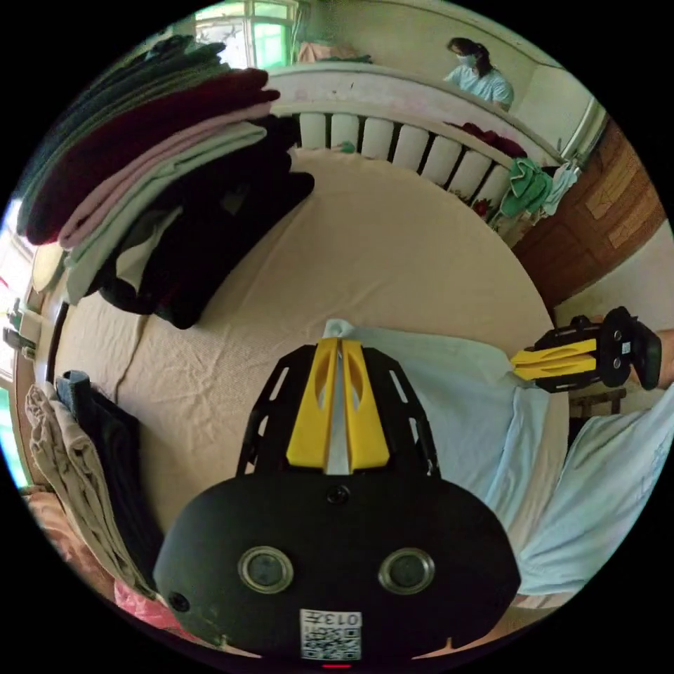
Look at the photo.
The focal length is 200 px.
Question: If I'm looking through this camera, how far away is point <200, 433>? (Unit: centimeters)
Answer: ~19.0 cm

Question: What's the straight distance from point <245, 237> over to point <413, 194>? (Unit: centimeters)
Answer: ~32.9 cm

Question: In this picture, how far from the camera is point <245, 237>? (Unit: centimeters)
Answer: ~23.5 cm

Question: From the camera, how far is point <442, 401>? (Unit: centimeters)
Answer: ~21.2 cm

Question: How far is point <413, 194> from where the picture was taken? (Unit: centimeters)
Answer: ~31.6 cm

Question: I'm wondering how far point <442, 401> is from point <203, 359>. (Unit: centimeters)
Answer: ~29.9 cm

